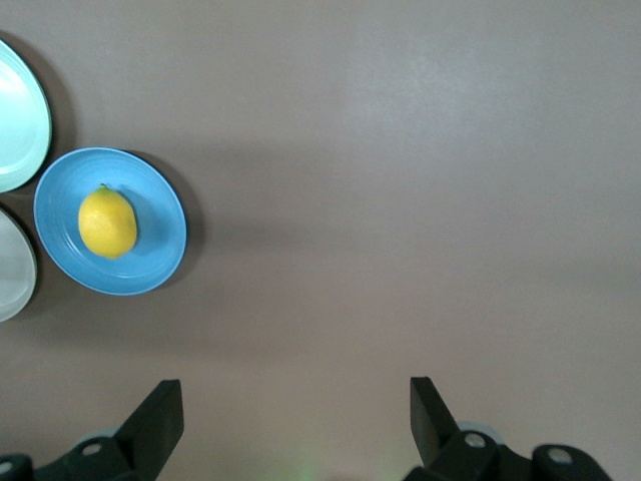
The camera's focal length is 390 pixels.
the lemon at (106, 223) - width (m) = 0.08
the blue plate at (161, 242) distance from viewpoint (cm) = 52
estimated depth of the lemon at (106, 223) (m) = 0.46
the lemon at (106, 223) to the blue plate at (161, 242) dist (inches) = 3
